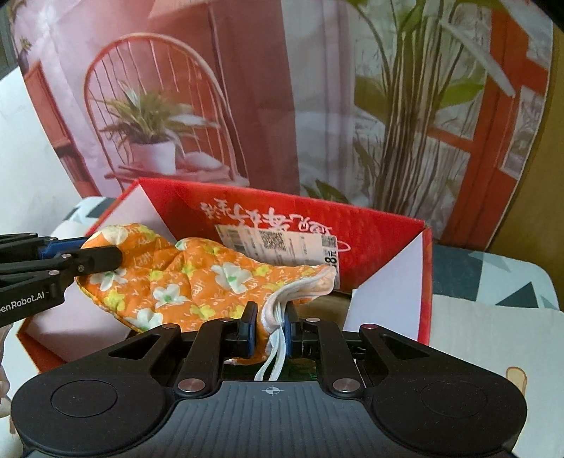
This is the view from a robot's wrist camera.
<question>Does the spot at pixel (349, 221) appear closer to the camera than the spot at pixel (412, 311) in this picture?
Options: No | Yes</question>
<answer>No</answer>
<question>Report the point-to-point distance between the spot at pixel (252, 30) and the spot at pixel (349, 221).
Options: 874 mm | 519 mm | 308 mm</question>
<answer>308 mm</answer>
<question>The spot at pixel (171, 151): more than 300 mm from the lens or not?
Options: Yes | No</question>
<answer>Yes</answer>
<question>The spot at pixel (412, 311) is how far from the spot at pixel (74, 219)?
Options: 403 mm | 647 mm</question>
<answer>647 mm</answer>
